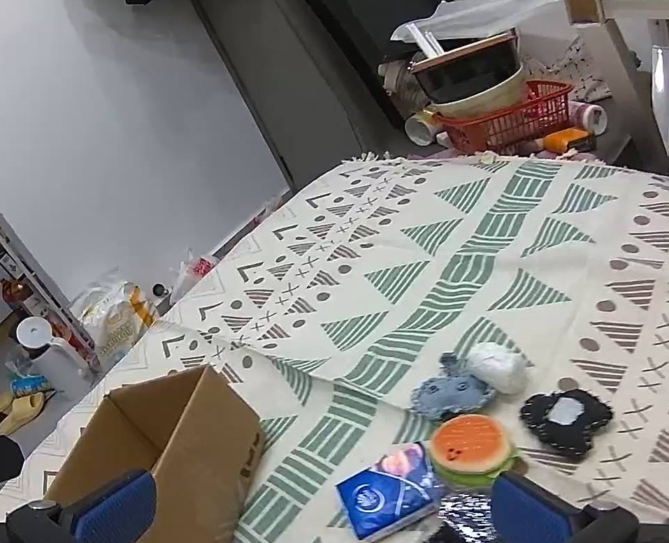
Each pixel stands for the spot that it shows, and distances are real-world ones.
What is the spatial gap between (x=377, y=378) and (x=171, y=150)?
1418 millimetres

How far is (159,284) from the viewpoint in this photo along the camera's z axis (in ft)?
5.460

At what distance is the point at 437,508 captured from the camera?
32.7 cm

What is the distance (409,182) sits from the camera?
737 millimetres

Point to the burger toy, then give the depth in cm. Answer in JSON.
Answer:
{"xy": [475, 445], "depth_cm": 31.6}

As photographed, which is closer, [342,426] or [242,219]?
[342,426]

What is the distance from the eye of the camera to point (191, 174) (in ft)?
5.607

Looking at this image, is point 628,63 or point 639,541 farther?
point 628,63

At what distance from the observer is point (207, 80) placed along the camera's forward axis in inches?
66.85

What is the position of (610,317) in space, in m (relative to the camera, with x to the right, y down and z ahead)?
(0.236, 0.033, 0.402)

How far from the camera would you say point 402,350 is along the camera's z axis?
0.468 m

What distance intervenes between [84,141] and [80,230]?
278 millimetres

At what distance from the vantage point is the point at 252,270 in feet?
2.438

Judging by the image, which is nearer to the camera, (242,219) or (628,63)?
(628,63)

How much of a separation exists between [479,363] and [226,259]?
528 mm

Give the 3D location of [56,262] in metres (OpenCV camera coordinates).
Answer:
(-0.838, -0.050, 1.427)

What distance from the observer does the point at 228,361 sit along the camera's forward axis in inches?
22.97

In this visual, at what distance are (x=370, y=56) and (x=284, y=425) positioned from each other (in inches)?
26.43
